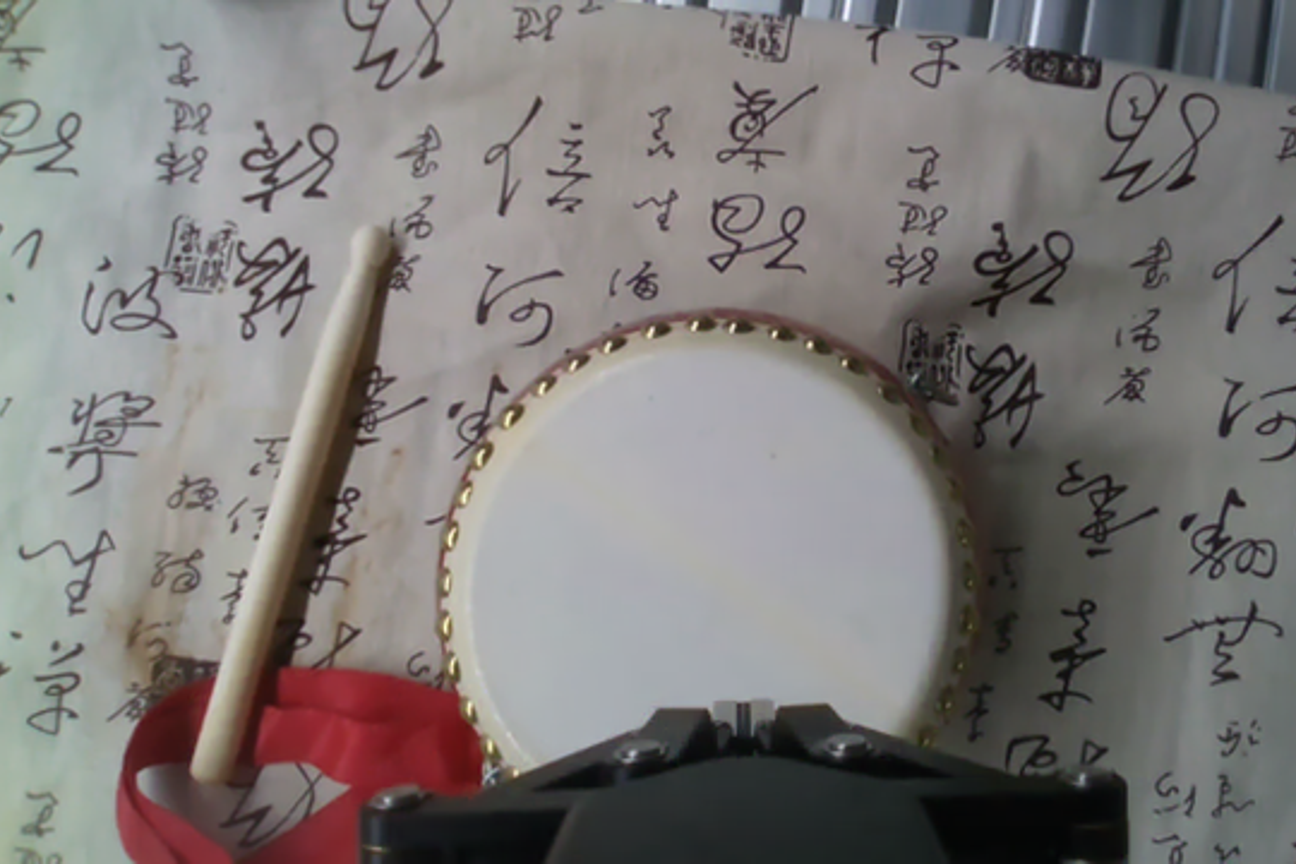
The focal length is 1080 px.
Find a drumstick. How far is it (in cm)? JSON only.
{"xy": [315, 423], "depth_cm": 43.3}
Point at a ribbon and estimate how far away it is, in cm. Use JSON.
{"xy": [363, 723], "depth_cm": 41.0}
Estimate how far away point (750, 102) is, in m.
0.436
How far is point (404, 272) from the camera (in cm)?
44.5
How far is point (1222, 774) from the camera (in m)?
0.426
